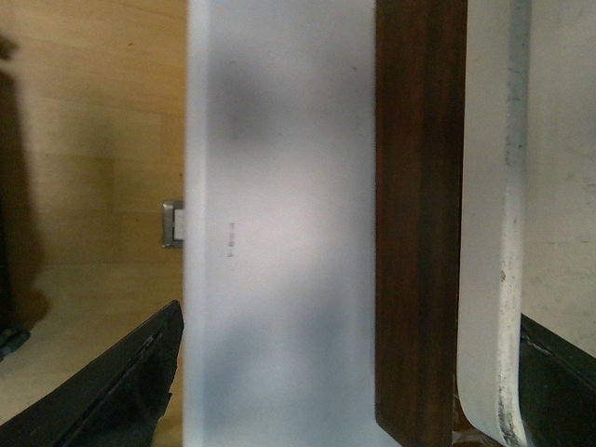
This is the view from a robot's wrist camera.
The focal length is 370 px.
Is the target, the handle at (489, 234), left or right of where the fingers are?
right
what depth is the handle at (489, 234) at
Use cm.
8.8 cm
To point my fingers straight at the handle at (489, 234), up or down in my image?
up
